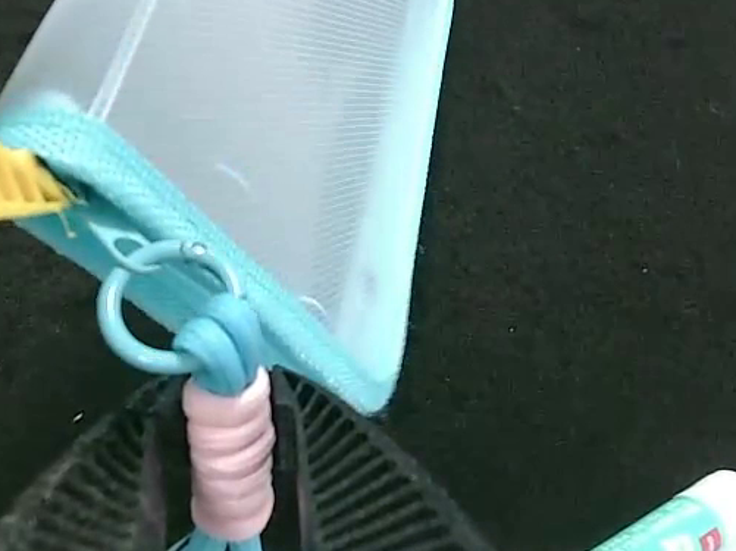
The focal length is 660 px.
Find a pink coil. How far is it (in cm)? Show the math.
Position in the image: (231, 431)
Edges: (191, 459), (270, 453)
Apparent size = sqrt((270 - 191)^2 + (459 - 453)^2) = 79 px
Physical size ≈ 1.5 cm
Distance = focal length * physical size / apparent size = 660 * 1.5 / 79 = 12.5 cm
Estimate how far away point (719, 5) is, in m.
0.345
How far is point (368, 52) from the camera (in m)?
0.268
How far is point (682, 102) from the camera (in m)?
0.312
